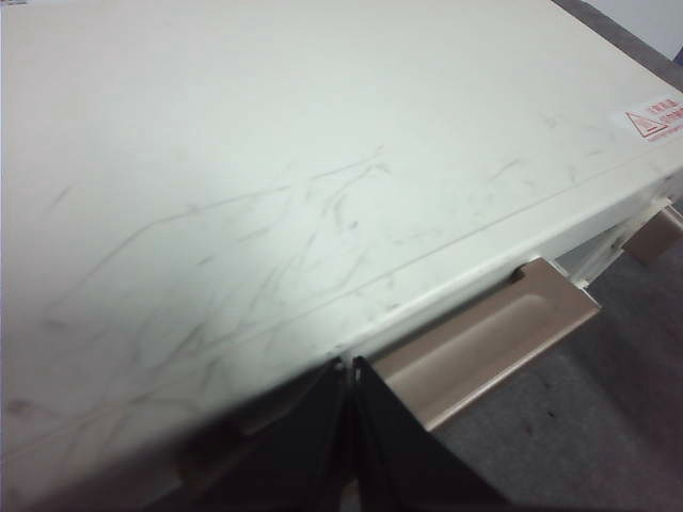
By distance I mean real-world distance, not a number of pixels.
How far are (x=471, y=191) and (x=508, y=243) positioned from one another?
0.024m

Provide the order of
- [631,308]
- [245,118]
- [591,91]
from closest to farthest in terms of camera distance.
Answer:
[245,118] < [591,91] < [631,308]

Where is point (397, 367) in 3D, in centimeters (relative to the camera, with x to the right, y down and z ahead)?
(1.3, 3.1, 13.5)

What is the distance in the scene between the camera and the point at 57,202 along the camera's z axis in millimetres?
138

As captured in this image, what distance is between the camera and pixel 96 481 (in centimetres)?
10.2

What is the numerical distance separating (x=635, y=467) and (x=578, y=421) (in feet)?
0.151

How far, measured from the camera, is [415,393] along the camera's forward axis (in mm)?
131

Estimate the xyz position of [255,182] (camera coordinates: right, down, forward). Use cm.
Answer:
(-3.0, -2.3, 15.3)

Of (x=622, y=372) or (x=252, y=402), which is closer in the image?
(x=252, y=402)

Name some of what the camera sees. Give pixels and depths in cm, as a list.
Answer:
- handle (486, 341): 14.6 cm

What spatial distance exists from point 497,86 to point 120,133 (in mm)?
154

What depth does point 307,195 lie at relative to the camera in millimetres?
154

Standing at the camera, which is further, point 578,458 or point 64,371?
point 578,458

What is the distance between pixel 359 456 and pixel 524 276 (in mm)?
96

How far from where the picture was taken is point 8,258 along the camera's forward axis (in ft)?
0.410

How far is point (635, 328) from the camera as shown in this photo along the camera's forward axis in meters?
0.420

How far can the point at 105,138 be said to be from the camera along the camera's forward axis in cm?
15.7

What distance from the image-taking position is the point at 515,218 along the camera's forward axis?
16.4 cm
